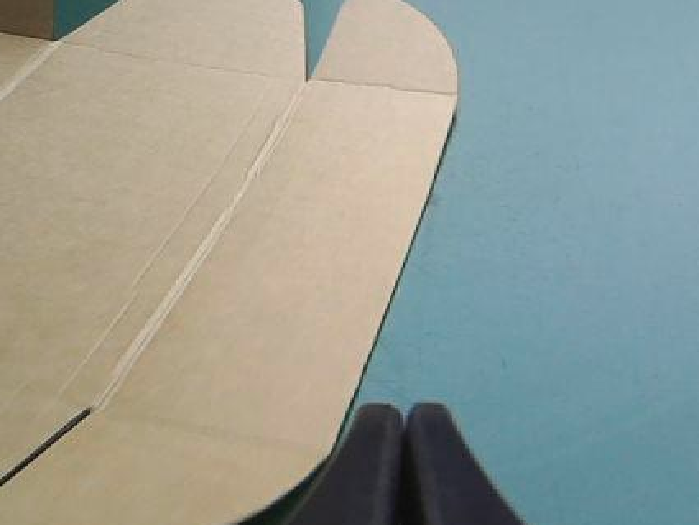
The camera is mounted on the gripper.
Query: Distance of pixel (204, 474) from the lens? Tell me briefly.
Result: Maybe 307 mm.
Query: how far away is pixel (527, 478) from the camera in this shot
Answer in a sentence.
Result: It's 302 mm away.
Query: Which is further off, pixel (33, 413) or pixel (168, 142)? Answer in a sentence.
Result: Pixel (168, 142) sits farther back.
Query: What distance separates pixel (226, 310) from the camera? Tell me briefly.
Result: 375 mm, roughly.
